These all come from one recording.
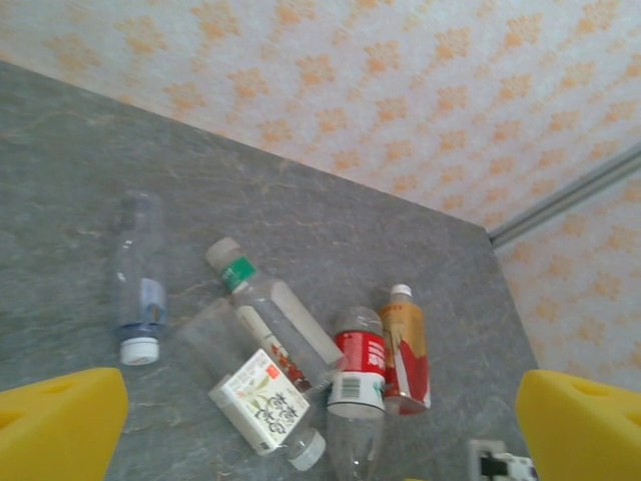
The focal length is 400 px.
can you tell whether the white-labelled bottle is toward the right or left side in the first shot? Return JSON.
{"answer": "left"}
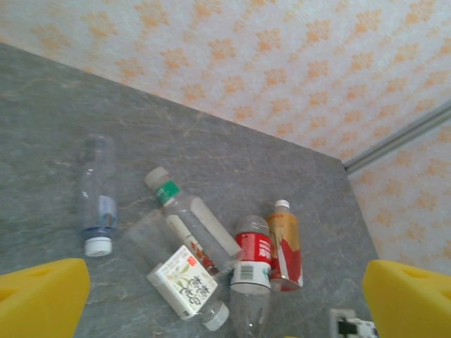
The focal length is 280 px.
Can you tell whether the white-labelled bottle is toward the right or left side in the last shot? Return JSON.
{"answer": "left"}
